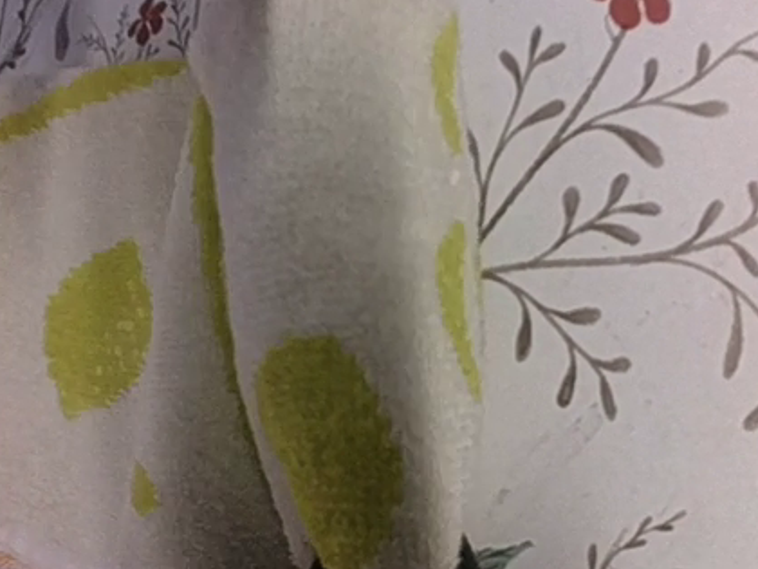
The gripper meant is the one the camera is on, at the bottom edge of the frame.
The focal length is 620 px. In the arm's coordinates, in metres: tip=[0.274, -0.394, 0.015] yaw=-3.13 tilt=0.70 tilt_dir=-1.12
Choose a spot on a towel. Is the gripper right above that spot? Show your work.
Towel: pixel (208, 344)
Spot straight below the gripper: (395, 555)
Error right in the image: about -0.029 m
Error up in the image: about 0.035 m
Image right, in the arm's axes = (cos(yaw), sin(yaw)) = (cos(-3.13), sin(-3.13)) = (-1.000, -0.012)
Image up, in the arm's axes = (-sin(yaw), cos(yaw)) = (0.012, -1.000)
Move = error right * image right + error up * image up = -0.029 * (-1.000, -0.012) + 0.035 * (0.012, -1.000) = (0.029, -0.035) m
Goal = tip + move = (0.274, -0.394) + (0.029, -0.035) = (0.303, -0.429) m
Distance to move = sqrt(0.029^2 + (-0.035)^2) = 0.045 m
Lined up (within 0.02 m)? 0.045 >= 0.02, so no
